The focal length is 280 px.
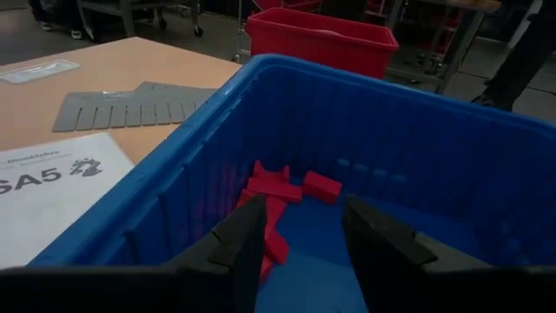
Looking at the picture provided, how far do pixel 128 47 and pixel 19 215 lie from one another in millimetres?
861

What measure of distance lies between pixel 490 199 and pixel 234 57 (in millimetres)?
3172

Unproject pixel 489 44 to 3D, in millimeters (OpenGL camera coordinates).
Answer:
(3639, 1978, -4822)

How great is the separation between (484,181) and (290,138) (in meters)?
0.268

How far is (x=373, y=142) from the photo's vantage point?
37.9 cm

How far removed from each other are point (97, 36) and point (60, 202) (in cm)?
358.2

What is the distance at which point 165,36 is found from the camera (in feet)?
11.562

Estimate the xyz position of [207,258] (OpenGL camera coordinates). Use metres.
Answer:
(-0.016, -0.021, -0.060)

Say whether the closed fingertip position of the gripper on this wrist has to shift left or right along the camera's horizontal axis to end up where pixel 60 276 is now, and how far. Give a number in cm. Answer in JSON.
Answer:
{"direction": "left", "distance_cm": 3.7}

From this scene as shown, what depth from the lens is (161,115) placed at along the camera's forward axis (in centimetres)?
66.7

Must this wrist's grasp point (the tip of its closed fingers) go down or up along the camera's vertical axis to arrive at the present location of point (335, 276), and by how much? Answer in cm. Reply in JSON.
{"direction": "down", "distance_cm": 13.0}

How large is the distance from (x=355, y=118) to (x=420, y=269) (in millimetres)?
327

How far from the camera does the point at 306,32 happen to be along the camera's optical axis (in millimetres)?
1011

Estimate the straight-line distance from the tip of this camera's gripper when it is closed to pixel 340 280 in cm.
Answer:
28.3

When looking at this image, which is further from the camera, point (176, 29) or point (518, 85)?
point (176, 29)

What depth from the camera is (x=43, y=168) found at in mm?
444

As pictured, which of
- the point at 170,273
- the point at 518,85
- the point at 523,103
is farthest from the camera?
the point at 523,103

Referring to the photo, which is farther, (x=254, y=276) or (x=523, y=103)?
(x=523, y=103)

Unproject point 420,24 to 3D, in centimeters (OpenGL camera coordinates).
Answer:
(161.3, 153.2, -318.5)

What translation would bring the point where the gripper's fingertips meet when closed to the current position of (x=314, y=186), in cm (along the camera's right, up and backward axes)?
(4.1, -2.2, -31.3)

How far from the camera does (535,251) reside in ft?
1.056

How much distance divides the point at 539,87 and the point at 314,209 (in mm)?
4727

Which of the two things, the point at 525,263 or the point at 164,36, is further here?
the point at 164,36

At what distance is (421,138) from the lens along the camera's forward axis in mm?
360

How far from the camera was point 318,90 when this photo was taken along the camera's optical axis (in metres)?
0.362

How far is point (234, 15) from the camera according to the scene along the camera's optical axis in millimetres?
4876

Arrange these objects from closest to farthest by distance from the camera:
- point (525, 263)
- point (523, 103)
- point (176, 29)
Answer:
point (525, 263)
point (523, 103)
point (176, 29)
